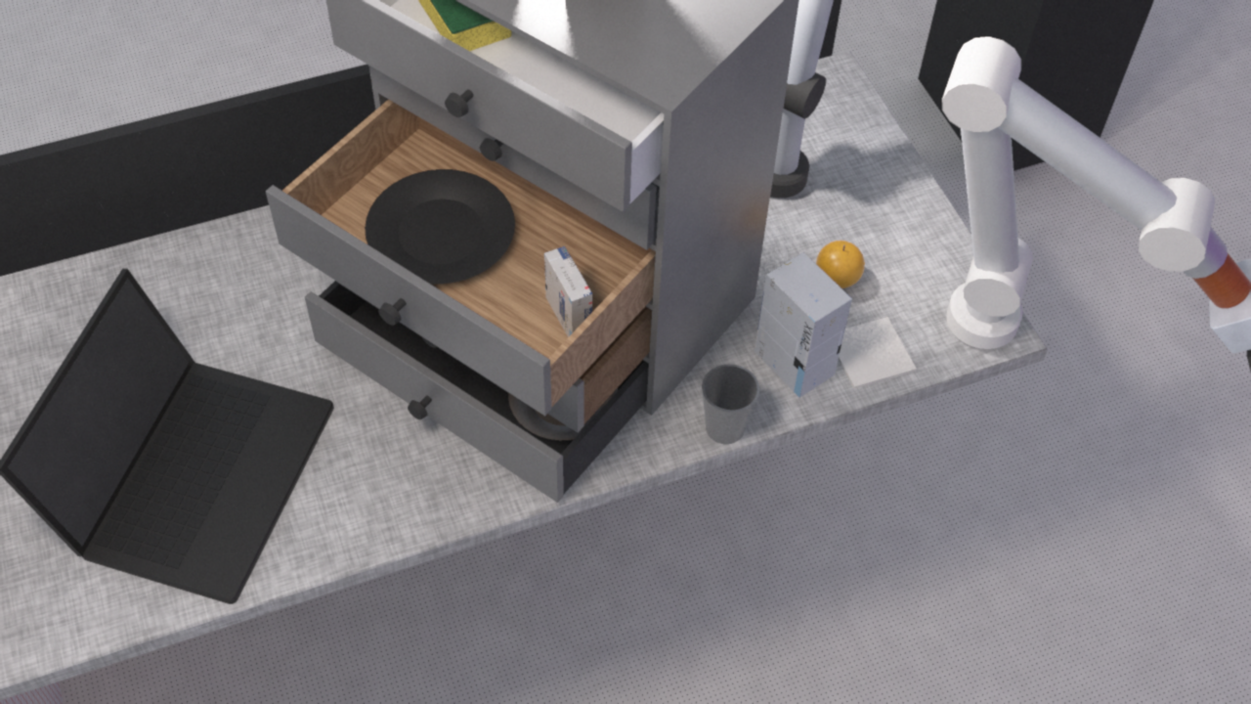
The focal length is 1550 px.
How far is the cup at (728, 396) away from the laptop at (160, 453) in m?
0.73

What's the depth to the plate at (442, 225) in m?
1.90

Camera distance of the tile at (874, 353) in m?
2.09

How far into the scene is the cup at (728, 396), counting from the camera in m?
2.00

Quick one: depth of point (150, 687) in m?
2.75

